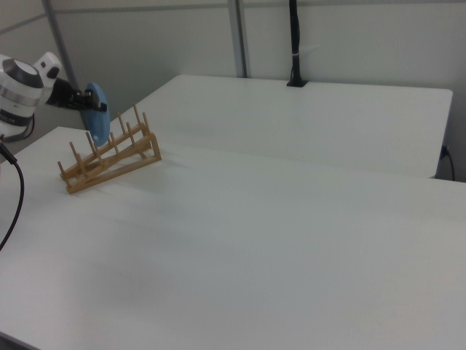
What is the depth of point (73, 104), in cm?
120.9
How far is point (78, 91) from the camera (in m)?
1.172
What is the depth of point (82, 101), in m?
1.199
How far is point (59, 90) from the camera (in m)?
1.130
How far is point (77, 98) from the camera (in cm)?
117.3
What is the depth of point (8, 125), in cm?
98.3
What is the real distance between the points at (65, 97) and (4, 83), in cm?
19.7
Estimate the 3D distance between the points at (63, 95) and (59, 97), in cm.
1.3
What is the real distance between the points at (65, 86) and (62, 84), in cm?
1.0
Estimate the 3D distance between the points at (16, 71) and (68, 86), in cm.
19.4
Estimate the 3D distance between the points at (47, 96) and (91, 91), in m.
0.115
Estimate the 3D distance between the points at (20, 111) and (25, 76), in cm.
8.0
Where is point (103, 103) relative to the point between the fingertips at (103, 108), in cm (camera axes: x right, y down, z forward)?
0.4, -0.9, -2.1
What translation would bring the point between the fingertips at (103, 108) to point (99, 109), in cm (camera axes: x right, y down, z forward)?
-0.5, 0.6, -2.5
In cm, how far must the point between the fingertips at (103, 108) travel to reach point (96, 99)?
6.1
